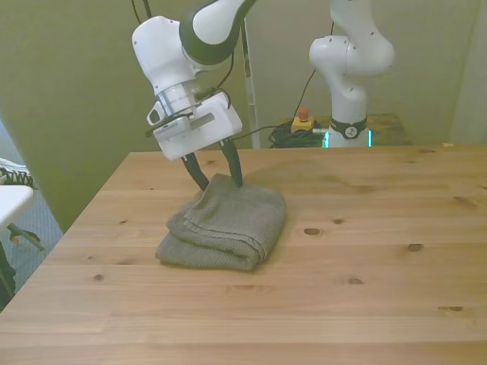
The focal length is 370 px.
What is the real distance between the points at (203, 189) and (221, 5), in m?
0.359
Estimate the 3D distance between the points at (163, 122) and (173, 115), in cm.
3.7
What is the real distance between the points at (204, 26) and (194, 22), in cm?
1.8
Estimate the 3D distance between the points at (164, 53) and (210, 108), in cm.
12.8
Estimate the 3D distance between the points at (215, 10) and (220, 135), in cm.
21.5
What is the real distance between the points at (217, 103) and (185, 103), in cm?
6.5
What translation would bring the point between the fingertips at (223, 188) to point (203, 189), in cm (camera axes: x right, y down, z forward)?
-4.4, 0.2, 1.1
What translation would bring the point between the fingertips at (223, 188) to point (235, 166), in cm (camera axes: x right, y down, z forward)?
3.1, -4.4, -3.4
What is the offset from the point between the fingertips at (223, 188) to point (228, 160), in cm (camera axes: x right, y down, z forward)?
1.8, -5.7, -4.8
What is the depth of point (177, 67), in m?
0.692
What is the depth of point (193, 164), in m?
0.775
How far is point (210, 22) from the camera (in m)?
0.616
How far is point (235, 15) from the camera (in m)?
0.641
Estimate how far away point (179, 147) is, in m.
0.760
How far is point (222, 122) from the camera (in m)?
0.689
